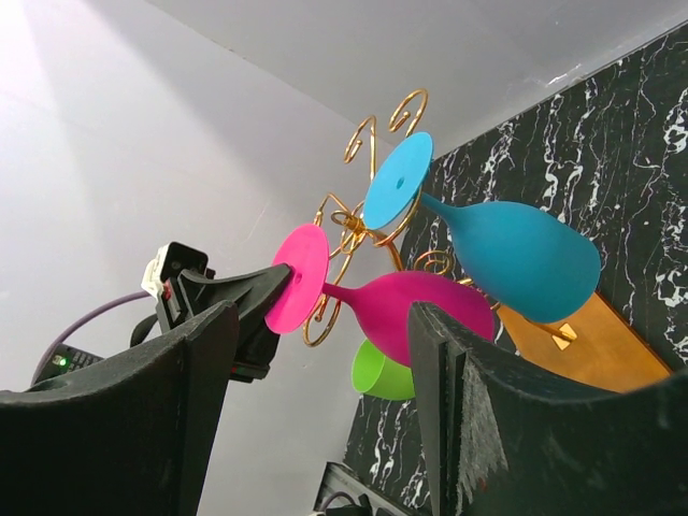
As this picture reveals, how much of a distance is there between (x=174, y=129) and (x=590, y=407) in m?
0.894

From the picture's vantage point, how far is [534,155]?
2.297ft

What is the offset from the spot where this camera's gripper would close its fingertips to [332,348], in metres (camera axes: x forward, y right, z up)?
(0.755, -0.018, -0.168)

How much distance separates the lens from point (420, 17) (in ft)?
2.289

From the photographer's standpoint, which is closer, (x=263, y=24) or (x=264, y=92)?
(x=263, y=24)

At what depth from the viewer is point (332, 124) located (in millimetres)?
974

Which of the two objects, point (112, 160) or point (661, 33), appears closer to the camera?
point (661, 33)

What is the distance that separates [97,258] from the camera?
73.6 cm

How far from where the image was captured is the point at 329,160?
958mm

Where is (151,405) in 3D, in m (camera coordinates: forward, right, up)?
(0.078, -0.036, -0.027)

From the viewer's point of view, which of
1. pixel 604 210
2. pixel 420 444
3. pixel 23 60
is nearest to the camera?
pixel 604 210

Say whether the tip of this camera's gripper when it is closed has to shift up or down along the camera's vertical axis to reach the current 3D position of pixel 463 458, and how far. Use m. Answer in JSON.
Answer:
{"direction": "down", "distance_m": 0.024}

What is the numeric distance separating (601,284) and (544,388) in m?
0.513

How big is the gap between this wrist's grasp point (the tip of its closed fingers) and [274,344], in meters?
0.173

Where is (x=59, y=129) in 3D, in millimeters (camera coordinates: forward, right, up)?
(732, -499, 232)

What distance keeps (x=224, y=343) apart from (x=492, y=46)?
75.3 centimetres

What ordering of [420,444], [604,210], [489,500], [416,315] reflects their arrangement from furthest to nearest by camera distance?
1. [420,444]
2. [604,210]
3. [416,315]
4. [489,500]

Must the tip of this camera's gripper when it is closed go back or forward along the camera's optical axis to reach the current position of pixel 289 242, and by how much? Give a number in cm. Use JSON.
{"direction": "forward", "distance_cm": 15.2}

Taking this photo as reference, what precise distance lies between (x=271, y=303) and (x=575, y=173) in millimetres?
522

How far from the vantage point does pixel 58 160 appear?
72.7 centimetres

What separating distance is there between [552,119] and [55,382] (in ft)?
2.566

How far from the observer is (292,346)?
2.847 feet

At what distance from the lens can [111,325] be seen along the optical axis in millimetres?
733

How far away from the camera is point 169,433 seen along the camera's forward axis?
86 mm

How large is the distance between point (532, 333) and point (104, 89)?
829mm

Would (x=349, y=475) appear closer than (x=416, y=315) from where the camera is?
No

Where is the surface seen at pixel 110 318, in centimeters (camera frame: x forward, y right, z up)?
(73.3, -41.0, -9.9)
